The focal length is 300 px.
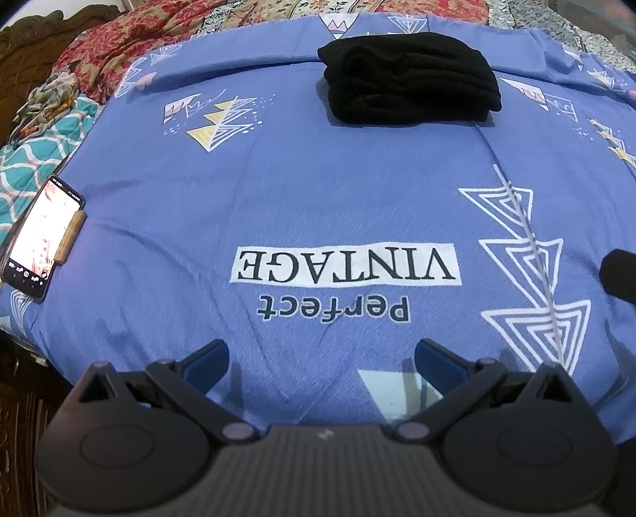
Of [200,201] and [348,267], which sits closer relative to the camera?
[348,267]

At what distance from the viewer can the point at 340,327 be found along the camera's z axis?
17.9 cm

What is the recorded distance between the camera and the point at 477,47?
0.360 meters

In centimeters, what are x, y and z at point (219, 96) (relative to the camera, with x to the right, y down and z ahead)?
(-16.7, -27.6, 38.3)

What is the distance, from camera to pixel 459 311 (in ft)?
0.568

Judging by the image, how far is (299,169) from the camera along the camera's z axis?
0.855 ft

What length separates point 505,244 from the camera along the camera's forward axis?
0.192 metres

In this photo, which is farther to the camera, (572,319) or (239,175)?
(239,175)

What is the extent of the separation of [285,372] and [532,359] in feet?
0.513

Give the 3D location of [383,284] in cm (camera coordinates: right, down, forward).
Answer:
(3.8, 0.8, 19.1)

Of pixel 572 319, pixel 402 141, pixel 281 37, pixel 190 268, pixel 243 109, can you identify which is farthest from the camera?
pixel 281 37

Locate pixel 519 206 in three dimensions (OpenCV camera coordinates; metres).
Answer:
(0.165, -0.056, 0.207)

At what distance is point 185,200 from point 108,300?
119 millimetres

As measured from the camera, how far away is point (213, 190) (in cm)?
25.8

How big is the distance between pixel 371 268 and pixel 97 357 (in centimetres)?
22.9

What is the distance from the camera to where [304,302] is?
0.191 metres

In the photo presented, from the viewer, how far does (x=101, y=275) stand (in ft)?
0.736

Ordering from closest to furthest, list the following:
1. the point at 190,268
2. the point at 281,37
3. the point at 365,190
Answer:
the point at 190,268
the point at 365,190
the point at 281,37

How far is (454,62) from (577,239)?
0.728ft

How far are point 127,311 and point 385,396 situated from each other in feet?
0.662

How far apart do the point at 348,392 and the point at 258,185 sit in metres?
0.192

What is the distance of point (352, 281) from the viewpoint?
0.644 feet

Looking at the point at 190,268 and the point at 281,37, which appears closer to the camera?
the point at 190,268
